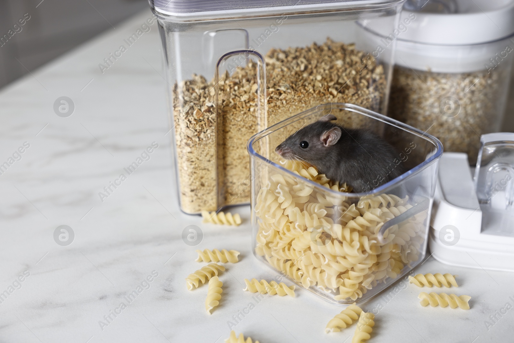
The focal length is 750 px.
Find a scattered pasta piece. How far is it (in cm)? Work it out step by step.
Location: (444, 300)
Edge pixels: (418, 297), (469, 304)
Size in pixels = √((469 - 418)² + (304 - 297)²) = 51 px
True size ≈ 3.6 cm
Distance from the camera = focal length · true size / size in pixels = 750 · 3.6 / 51 = 52.9 cm
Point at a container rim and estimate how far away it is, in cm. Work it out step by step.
Location: (360, 111)
Edge pixels: (248, 142), (442, 151)
Size in pixels = √((442 - 248)² + (151 - 142)²) = 194 px
True size ≈ 14.5 cm
Distance from the camera = focal length · true size / size in pixels = 750 · 14.5 / 194 = 56.1 cm
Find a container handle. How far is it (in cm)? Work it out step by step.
Location: (219, 107)
Edge pixels: (220, 208), (246, 49)
Size in pixels = √((246 - 220)² + (208 - 49)²) = 161 px
True size ≈ 12.7 cm
Distance from the camera = focal length · true size / size in pixels = 750 · 12.7 / 161 = 59.2 cm
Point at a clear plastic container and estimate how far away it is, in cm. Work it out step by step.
Location: (341, 219)
Edge pixels: (252, 223), (432, 197)
Size in pixels = √((432 - 252)² + (223 - 197)²) = 182 px
True size ≈ 12.8 cm
Distance from the camera = focal length · true size / size in pixels = 750 · 12.8 / 182 = 52.7 cm
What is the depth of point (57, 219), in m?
0.617
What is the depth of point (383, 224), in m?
0.508
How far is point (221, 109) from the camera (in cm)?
58.7
